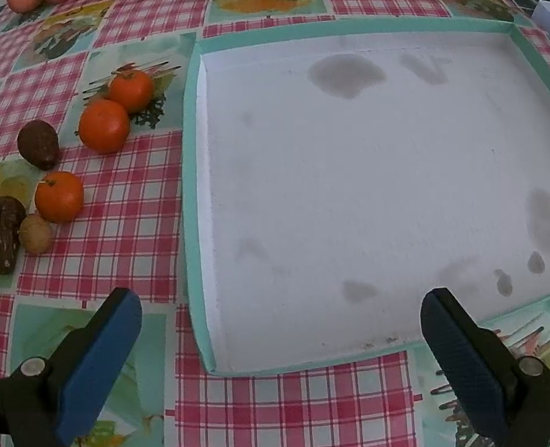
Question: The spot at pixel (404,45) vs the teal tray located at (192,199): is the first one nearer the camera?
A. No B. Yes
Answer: A

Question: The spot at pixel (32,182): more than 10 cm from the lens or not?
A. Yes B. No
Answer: A

